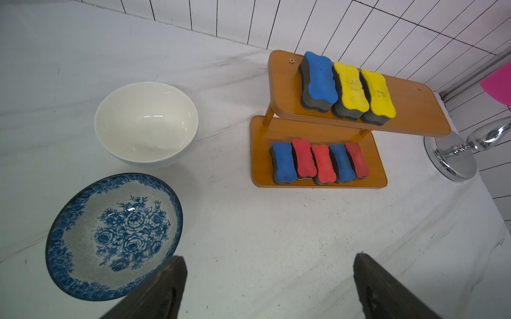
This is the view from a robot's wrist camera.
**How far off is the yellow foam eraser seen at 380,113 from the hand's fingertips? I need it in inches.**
About 8.3 in straight-line.

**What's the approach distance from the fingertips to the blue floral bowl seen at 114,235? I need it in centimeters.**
Looks like 9.5 cm.

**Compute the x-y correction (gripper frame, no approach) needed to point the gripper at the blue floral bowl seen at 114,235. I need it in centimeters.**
It's 18.5 cm left and 8.8 cm down in the gripper's frame.

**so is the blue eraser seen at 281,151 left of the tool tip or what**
No.

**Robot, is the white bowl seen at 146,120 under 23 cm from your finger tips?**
No.

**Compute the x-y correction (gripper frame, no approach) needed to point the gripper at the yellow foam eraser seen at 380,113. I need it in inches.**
Move 5.5 in right and 1.5 in up.

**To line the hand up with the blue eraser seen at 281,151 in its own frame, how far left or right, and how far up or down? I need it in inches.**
Aligning the claw with the blue eraser seen at 281,151 in gripper coordinates takes 1.2 in right and 1.5 in down.

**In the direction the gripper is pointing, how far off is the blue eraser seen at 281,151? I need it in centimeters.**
Approximately 22.3 cm.

